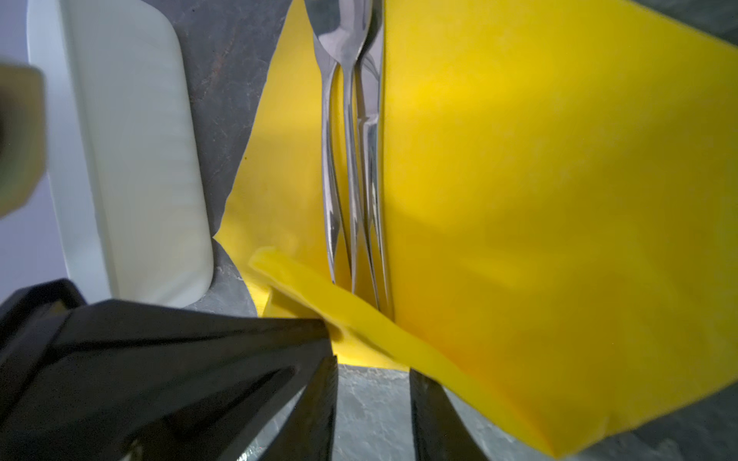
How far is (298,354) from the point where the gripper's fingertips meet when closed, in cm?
2.8

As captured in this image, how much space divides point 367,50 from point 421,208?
0.07 meters

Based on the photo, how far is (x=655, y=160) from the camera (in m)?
0.07

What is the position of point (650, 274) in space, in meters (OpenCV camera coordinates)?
(0.075, 0.014, 0.070)

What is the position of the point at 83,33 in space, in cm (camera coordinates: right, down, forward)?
(-17.1, -10.4, 15.4)

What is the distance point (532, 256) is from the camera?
3.34 inches

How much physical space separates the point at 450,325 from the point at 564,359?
0.120ft

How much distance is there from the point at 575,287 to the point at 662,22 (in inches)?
2.68

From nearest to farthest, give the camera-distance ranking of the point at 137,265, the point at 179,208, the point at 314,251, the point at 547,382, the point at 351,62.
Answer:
the point at 547,382, the point at 351,62, the point at 314,251, the point at 137,265, the point at 179,208

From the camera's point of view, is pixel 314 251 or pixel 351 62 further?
pixel 314 251

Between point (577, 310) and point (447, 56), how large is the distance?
0.09 metres

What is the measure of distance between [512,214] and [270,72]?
0.14 m

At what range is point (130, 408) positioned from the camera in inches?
2.55

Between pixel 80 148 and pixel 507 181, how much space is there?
22.6 cm

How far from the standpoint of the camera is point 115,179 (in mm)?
165

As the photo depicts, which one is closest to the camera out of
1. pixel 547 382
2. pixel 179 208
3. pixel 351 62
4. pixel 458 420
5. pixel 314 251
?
pixel 458 420

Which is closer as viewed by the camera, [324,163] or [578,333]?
[578,333]

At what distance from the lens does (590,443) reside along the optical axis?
82 millimetres

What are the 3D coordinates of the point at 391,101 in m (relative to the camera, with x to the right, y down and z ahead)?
(0.008, -0.046, 0.107)

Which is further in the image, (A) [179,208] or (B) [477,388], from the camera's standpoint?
(A) [179,208]

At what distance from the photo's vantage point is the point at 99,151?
15.9 cm

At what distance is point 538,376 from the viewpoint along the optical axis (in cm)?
8.7

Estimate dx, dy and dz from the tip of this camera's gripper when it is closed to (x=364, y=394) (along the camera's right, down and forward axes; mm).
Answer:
(-3, 34, 41)

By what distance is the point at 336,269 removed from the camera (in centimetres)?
13.0

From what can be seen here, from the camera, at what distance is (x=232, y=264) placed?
0.662 feet

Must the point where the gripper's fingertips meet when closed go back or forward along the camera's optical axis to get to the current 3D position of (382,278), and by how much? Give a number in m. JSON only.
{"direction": "forward", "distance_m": 0.022}

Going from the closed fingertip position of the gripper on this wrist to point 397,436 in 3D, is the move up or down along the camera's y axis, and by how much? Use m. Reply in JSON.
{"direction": "down", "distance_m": 0.048}
